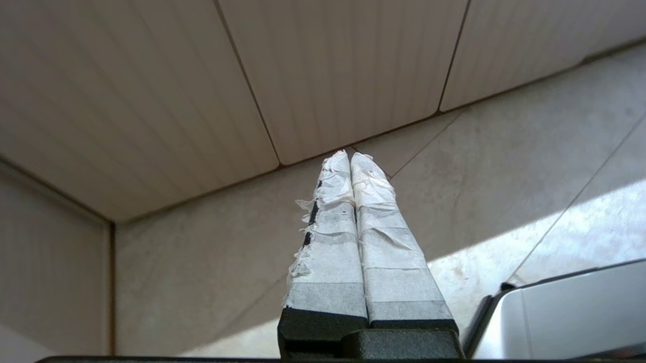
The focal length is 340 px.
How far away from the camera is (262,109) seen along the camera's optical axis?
646 millimetres

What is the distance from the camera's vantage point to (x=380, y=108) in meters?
0.78

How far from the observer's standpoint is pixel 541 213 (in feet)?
2.49

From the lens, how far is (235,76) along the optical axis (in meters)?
0.56

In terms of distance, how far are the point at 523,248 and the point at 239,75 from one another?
68.1 cm

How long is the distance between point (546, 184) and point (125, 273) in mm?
1020

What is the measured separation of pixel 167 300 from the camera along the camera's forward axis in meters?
0.74

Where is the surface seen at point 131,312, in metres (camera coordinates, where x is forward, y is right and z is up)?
(0.735, -0.430, -0.293)

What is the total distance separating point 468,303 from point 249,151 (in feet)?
1.85

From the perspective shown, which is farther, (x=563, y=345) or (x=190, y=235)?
(x=190, y=235)

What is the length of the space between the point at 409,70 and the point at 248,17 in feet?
1.19

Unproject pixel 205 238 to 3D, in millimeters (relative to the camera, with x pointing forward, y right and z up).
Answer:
(808, -287, -138)

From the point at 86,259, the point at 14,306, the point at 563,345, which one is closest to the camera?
the point at 563,345

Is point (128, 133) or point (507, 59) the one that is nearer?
point (128, 133)

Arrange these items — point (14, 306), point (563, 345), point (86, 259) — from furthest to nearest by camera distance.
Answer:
point (86, 259)
point (14, 306)
point (563, 345)

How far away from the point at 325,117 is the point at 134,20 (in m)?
0.40

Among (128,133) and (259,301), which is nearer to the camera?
(128,133)

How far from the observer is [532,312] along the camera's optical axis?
439 mm

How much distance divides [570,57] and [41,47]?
42.97 inches

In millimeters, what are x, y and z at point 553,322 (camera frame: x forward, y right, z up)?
(431, 299, -183)

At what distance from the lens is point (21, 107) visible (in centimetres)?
46.7

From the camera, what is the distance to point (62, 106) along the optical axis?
19.19 inches

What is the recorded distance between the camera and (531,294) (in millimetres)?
449
